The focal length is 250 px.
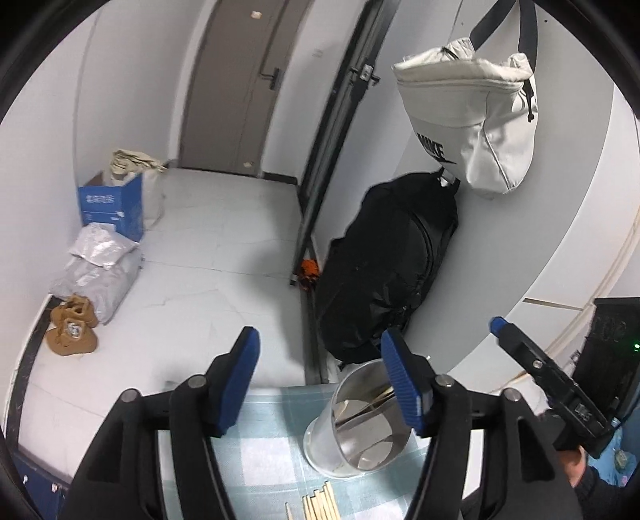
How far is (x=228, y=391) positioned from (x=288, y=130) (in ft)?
7.671

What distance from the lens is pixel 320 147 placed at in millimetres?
1849

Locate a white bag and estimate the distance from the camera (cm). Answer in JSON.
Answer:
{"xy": [472, 120], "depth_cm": 21.9}

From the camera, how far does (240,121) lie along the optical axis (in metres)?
1.840

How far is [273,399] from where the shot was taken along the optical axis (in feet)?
1.134

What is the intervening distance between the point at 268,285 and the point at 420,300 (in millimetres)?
810

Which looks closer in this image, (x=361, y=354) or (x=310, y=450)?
(x=310, y=450)

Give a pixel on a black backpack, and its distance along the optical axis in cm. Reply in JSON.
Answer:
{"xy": [384, 272], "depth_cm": 44.0}

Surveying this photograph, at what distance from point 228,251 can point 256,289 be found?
30.2 cm

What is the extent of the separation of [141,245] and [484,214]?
56.22 inches

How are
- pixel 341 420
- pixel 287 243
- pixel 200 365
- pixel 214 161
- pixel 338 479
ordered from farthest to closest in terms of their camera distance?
1. pixel 214 161
2. pixel 287 243
3. pixel 200 365
4. pixel 338 479
5. pixel 341 420

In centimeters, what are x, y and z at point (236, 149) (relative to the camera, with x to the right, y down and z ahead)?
(-77.6, -115.8, 200.6)

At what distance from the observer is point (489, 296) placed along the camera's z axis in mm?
348

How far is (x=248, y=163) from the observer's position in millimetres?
2126

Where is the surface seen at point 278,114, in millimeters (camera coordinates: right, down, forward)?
(-366, -1414, 1855)

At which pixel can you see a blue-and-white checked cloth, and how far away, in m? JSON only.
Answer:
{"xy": [256, 452], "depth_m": 0.270}

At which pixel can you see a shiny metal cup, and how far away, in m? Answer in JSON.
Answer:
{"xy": [320, 440], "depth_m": 0.236}

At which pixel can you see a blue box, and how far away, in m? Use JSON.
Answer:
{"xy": [112, 208], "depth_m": 0.780}

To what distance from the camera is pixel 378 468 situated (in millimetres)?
210

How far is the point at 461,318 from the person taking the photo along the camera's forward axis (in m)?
0.404

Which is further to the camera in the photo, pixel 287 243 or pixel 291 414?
pixel 287 243

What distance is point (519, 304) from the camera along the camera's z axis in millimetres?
309
